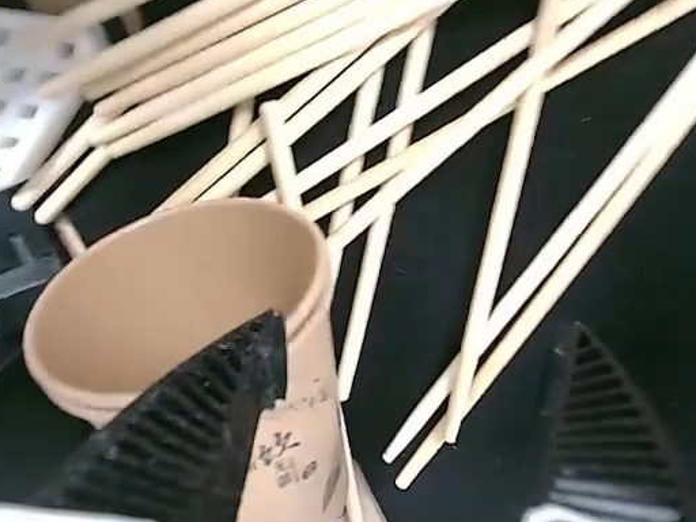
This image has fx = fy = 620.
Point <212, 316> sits 195 millimetres from the camera.
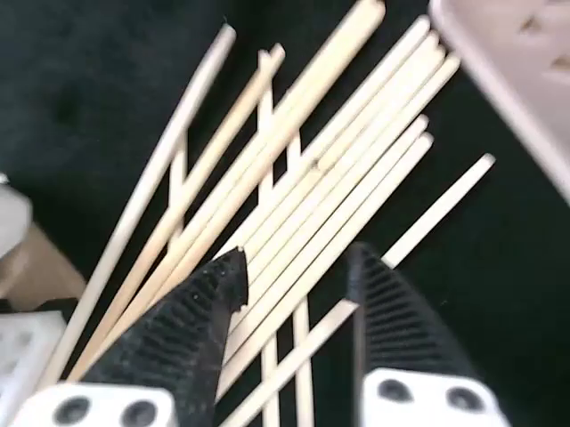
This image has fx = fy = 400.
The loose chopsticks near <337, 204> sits 158 millimetres from the camera.
